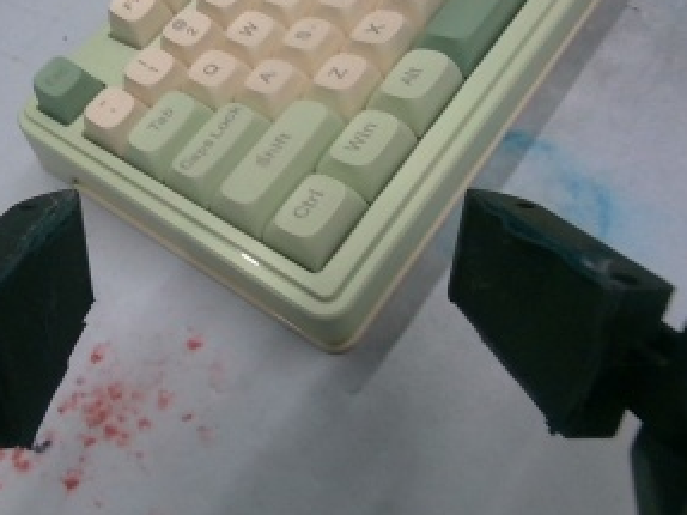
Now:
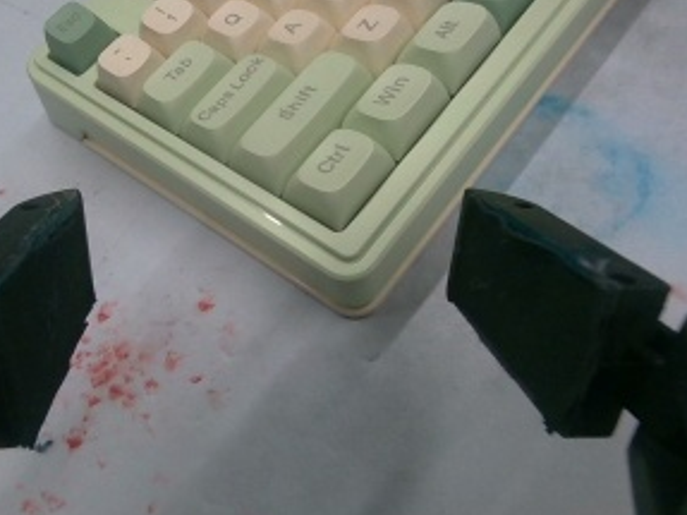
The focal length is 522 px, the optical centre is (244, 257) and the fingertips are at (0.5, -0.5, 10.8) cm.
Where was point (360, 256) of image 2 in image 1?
[337, 296]
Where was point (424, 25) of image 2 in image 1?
[391, 72]
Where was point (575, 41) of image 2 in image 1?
[536, 79]
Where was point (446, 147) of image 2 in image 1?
[415, 188]
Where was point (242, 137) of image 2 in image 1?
[222, 184]
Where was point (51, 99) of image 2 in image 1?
[41, 147]
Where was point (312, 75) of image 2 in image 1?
[286, 123]
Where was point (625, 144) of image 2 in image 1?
[586, 177]
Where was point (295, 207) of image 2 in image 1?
[275, 250]
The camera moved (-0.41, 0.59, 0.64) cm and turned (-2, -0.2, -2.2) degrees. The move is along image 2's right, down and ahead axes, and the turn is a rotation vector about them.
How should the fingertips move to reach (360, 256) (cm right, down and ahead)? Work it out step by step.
Same point in image 1: (337, 296)
Lens distortion: small
Corrected for the turn = (337, 296) rotated by (2, 0.2, 2.2) degrees = (337, 281)
Shift in y = 281 - 256 = 25 px
Pixels from centre = 281 - 257 = 24 px
Depth = (focal length × move down - pixels from centre × move ahead) / shift = (522 × 0.59 - 24 × 0.64) / 25 = (307.98 - 15.36) / 25 = 292.62 / 25 = 11.7 cm
Right of the camera = (x - centre x) × depth / focal length = (360 - 244) × 11.7 / 522 = 2.6 cm
Down from the camera = (y - centre y) × depth / focal length = (256 - 257) × 11.7 / 522 = 0.0 cm
From the fingertips = (right, down, depth) - fingertips = (2.6, 0.0, 11.7) - (0.5, -0.5, 10.8) = (2.1, 0.5, 0.9) cm
Would the fingertips close on that exact spot? maybe
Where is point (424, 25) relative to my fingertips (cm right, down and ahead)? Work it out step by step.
Same point in image 1: (391, 72)
Lens distortion: small
Corrected for the turn = (391, 72) rotated by (2, 0.2, 2.2) degrees = (402, 57)
Shift in y = 57 - 25 = 32 px
Pixels from centre = 57 - 257 = -200 px
Depth = (focal length × move down - pixels from centre × move ahead) / shift = (522 × 0.59 - (-200) × 0.64) / 32 = (307.98 - (-128)) / 32 = 435.98 / 32 = 13.6 cm
Right of the camera = (x - centre x) × depth / focal length = (424 - 244) × 13.6 / 522 = 4.7 cm
Down from the camera = (y - centre y) × depth / focal length = (25 - 257) × 13.6 / 522 = -6.0 cm
From the fingertips = (right, down, depth) - fingertips = (4.7, -6.0, 13.6) - (0.5, -0.5, 10.8) = (4.2, -5.5, 2.8) cm
Would the fingertips close on that exact spot? no
